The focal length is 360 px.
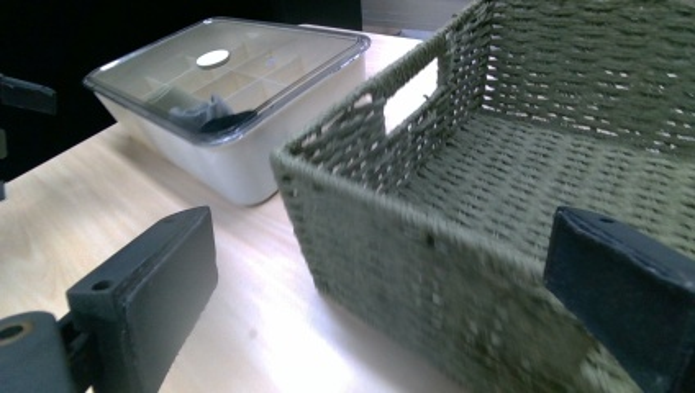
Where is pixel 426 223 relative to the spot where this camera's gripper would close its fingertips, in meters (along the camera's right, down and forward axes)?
(0.020, 0.004, 0.016)

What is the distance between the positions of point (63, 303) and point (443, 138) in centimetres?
34.3

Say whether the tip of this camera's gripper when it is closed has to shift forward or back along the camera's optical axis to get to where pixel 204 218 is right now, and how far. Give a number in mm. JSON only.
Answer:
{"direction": "back", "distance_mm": 28}

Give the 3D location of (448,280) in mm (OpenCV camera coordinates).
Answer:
(40, 34, 141)

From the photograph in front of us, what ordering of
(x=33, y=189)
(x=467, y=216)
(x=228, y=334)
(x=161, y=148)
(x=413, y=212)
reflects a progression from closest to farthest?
(x=413, y=212)
(x=228, y=334)
(x=467, y=216)
(x=161, y=148)
(x=33, y=189)

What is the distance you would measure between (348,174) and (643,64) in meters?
0.24

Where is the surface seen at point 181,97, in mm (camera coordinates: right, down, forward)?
(-189, -112, 405)

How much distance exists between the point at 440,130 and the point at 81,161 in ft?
1.39

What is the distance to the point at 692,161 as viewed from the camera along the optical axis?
10.82 inches

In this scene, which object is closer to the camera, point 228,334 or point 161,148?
point 228,334

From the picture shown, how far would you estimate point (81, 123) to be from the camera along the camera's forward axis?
98.2cm

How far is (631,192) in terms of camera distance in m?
0.26

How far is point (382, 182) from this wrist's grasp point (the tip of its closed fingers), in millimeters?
155

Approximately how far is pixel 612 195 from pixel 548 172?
4.6 centimetres

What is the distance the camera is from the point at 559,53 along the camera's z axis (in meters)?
0.29

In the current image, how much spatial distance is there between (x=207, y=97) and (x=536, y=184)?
36.1 cm

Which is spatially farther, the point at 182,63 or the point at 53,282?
the point at 182,63

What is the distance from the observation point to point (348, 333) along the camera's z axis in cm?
22.4

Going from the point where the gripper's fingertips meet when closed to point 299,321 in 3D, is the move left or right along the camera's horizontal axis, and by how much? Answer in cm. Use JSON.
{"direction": "left", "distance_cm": 4.0}

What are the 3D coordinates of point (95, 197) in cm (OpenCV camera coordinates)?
(-26.4, 0.2, 37.2)

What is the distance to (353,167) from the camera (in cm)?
22.8

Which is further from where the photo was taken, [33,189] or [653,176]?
[33,189]

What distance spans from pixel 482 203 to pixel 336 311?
139mm

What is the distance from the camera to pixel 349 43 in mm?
366

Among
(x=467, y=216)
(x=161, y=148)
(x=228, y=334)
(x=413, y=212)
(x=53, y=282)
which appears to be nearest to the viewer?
(x=413, y=212)

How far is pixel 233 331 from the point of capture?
0.780 ft

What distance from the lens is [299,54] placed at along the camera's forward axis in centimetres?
42.9
